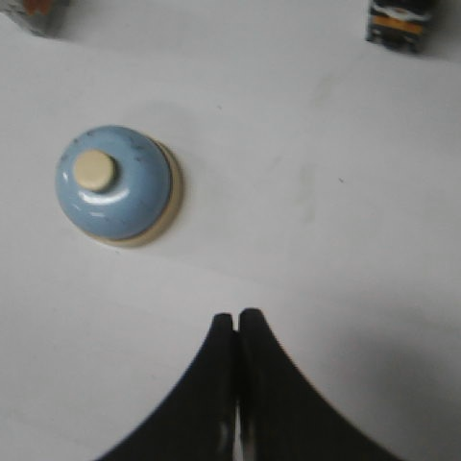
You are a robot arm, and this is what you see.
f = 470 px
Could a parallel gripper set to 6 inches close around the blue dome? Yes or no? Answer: yes
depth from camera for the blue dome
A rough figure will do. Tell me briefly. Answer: Estimated at 9 inches.
